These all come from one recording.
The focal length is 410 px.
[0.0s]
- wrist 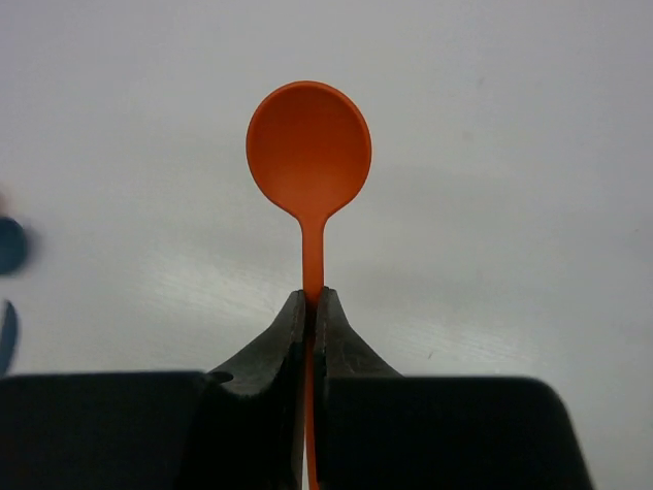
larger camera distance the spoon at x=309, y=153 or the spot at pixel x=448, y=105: the spot at pixel x=448, y=105
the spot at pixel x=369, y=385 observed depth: 33 mm
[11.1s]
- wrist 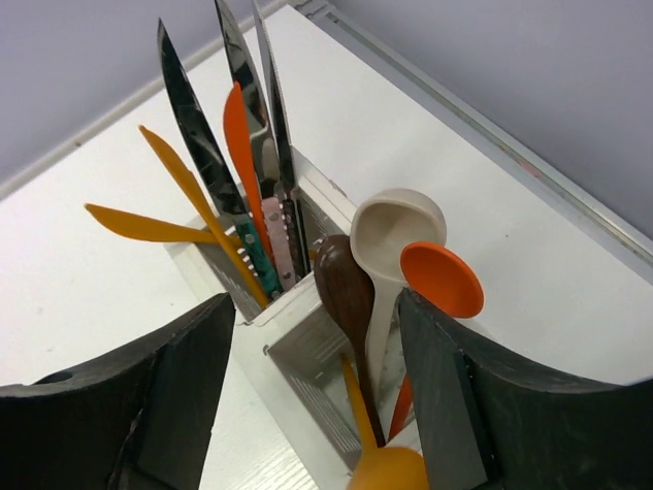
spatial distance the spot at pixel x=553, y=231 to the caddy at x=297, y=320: 244 mm
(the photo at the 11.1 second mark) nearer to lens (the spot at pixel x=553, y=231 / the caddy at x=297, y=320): the caddy at x=297, y=320
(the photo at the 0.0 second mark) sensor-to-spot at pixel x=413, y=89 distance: 303 mm
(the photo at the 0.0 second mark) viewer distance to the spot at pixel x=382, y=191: 285 mm
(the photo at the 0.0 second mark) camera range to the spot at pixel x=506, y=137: 291 mm
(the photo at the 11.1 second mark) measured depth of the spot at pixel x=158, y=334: 103 mm
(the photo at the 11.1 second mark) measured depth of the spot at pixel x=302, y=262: 287 mm
